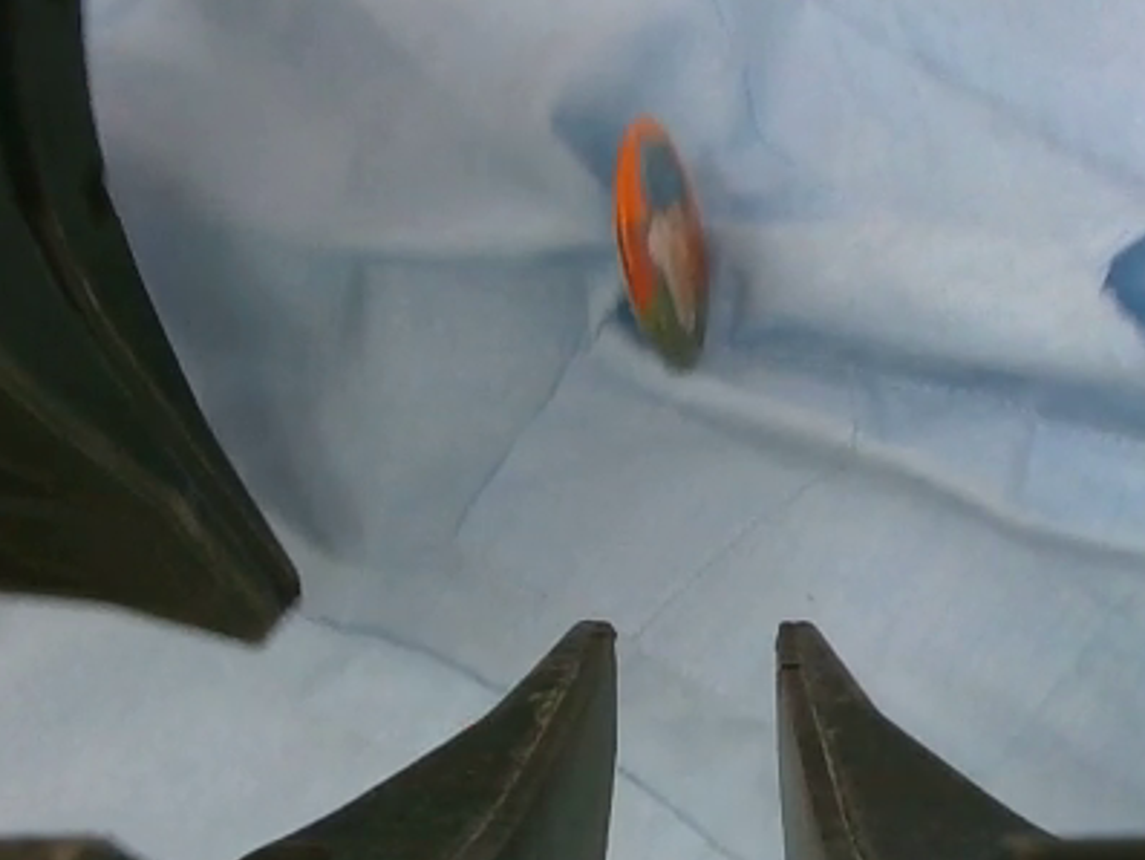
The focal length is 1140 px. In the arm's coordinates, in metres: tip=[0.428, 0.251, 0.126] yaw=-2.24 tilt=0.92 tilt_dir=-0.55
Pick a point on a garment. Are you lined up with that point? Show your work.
Garment: at (1022, 59)
Going straight down, the gripper lands at: (781, 607)
Error right in the picture ≈ 0.055 m
Error up in the picture ≈ 0.120 m
Picture right, in the arm's axes = (cos(yaw), sin(yaw)) = (cos(-2.24), sin(-2.24)) = (-0.620, -0.784)
Picture up, in the arm's axes = (-sin(yaw), cos(yaw)) = (0.784, -0.620)
Move = error right · picture right + error up · picture up = 0.055 · (-0.620, -0.784) + 0.120 · (0.784, -0.620) = (0.060, -0.118) m
New position = tip + move = (0.428, 0.251) + (0.060, -0.118) = (0.488, 0.133) m
Distance to move = √(0.060² + (-0.118)²) = 0.132 m
Lined up (within 0.02 m)? 0.132 ≥ 0.02, so no
